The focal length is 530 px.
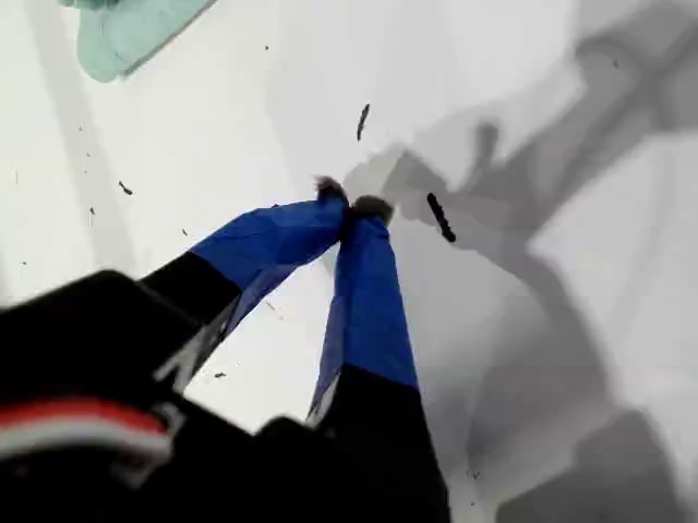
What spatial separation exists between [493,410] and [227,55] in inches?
6.61

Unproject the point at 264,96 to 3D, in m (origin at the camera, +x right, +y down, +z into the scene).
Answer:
(-0.032, -0.064, 0.208)

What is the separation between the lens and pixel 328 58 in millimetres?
188

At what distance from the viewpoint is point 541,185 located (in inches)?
6.15

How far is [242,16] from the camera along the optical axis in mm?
206

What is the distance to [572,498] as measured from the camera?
0.171m

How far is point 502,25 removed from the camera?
0.153 meters

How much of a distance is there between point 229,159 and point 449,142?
0.100 m

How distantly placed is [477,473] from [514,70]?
13.4 centimetres

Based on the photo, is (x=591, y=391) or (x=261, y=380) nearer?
(x=591, y=391)

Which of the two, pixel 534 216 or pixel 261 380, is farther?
pixel 261 380

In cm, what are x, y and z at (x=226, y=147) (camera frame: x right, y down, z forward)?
(-5.0, -4.8, 22.7)

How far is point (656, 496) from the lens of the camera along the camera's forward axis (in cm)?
15.6

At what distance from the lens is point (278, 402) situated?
24.1 cm

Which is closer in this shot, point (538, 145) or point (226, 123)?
point (538, 145)

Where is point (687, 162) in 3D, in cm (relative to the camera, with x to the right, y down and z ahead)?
(8.5, -2.5, 13.5)

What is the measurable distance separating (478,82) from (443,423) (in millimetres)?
117

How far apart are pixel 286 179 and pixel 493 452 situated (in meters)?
0.126

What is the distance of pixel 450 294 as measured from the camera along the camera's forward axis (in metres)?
0.182

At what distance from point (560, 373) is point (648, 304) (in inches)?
1.32

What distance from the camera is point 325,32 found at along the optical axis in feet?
0.610
